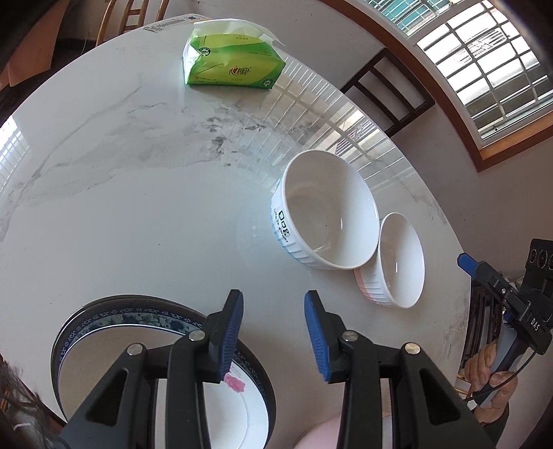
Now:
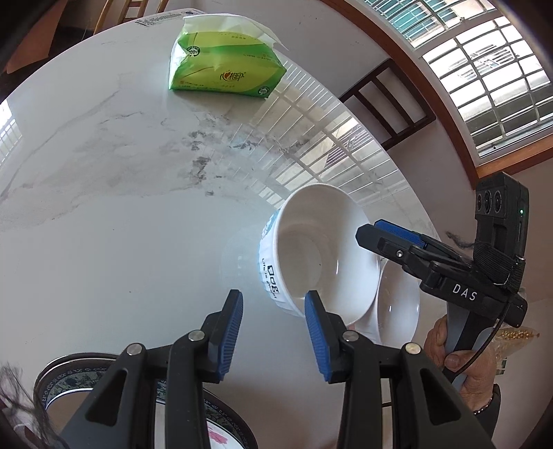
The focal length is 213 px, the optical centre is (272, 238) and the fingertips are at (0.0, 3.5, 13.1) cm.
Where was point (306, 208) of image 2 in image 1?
[308, 172]
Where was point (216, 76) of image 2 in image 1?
[226, 71]
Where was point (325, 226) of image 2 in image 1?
[327, 189]
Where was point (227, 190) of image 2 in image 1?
[242, 162]
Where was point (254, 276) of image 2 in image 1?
[268, 233]
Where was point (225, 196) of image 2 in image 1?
[240, 167]
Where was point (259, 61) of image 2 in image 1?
[261, 57]
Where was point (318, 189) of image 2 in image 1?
[318, 154]
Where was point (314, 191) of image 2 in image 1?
[313, 156]
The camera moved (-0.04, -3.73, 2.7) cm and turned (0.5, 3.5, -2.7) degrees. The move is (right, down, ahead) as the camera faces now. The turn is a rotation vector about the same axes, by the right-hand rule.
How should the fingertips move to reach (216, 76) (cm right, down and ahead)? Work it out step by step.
In image 1: (226, 71)
Lens distortion: too large to triangulate
Depth by eye ≈ 17.0 cm
Right of the camera ≈ -6.0 cm
Down from the camera ≈ -17.2 cm
From the fingertips = (right, down, depth) − fingertips = (-6.0, -17.2, 17.0) − (0.0, 3.5, 13.1) = (-6.0, -20.7, 3.9) cm
Between the fingers? no
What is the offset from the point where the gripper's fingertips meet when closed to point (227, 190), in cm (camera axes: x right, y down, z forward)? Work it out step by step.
In image 1: (242, 162)
Lens distortion: too large to triangulate
Depth by eye ≈ 18.6 cm
Right of the camera ≈ -4.1 cm
Down from the camera ≈ -4.4 cm
From the fingertips = (right, down, depth) − fingertips = (-4.1, -4.4, 18.6) − (0.0, 3.5, 13.1) = (-4.1, -7.9, 5.5) cm
Between the fingers? no
